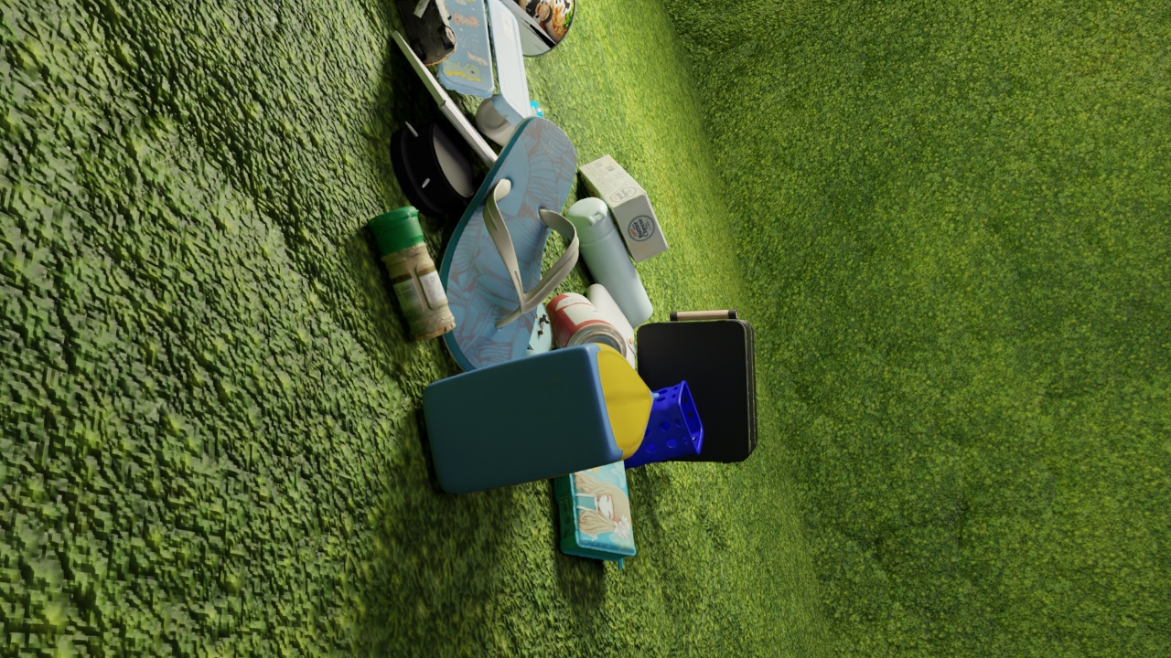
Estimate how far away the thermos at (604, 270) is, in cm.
126.8
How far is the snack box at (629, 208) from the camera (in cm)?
132.0
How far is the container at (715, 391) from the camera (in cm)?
128.8
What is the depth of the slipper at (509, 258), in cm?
81.4
